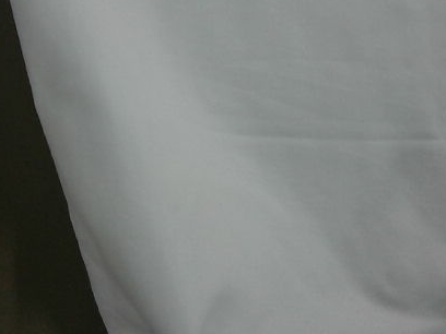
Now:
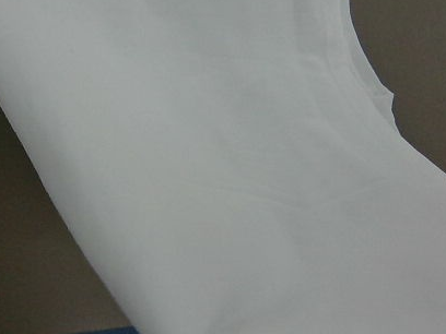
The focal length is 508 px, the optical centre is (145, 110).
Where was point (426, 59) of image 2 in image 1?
out of view
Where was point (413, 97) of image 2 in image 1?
out of view
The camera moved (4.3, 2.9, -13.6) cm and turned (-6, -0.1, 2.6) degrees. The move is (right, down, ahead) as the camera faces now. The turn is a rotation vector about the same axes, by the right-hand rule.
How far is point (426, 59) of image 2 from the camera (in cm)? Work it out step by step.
In image 1: out of view, so can't triangulate
Depth: about 49.6 cm
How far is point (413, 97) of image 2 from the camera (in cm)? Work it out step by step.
In image 1: out of view, so can't triangulate
Depth: about 48.2 cm
